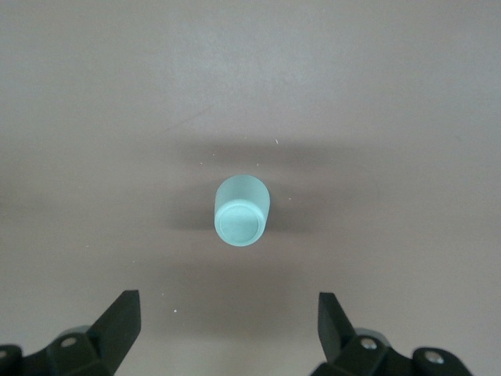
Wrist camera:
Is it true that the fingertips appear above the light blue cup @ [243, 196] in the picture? No.
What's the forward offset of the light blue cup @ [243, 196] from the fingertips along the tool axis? 185 mm along the approach axis.
